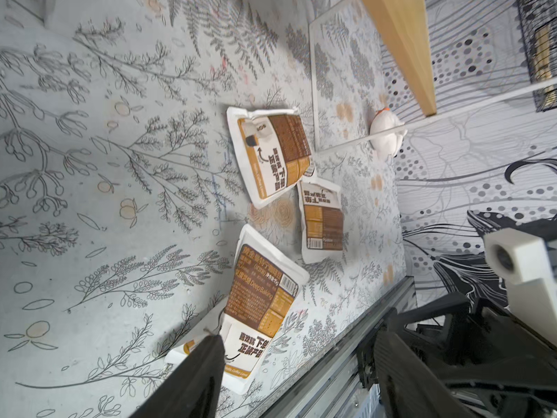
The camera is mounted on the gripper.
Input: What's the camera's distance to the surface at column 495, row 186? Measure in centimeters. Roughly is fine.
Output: About 56 centimeters.
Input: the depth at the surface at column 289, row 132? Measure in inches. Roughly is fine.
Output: About 11 inches.
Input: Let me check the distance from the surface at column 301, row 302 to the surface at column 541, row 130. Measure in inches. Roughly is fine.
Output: About 27 inches.
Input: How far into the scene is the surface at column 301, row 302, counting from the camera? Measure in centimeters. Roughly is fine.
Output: About 30 centimeters.
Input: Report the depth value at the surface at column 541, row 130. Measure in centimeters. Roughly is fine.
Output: About 50 centimeters.
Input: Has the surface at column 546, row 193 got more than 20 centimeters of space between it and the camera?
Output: Yep.
